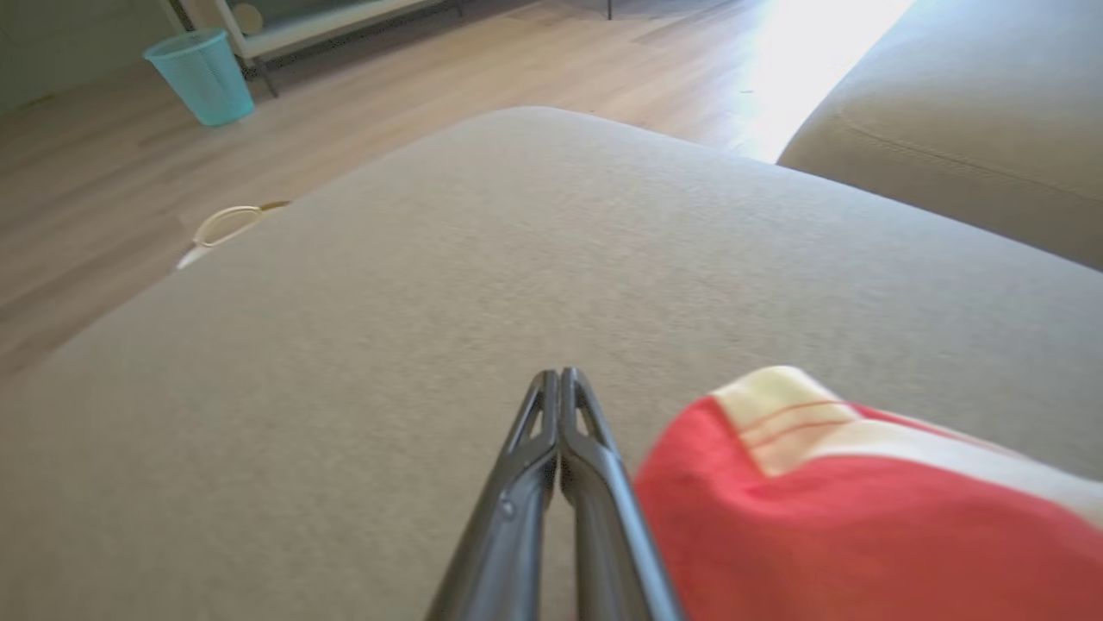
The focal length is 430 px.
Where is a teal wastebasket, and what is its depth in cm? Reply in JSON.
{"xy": [202, 72], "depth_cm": 131.1}
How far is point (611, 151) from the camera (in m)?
0.320
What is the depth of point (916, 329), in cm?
17.9
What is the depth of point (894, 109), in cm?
40.2
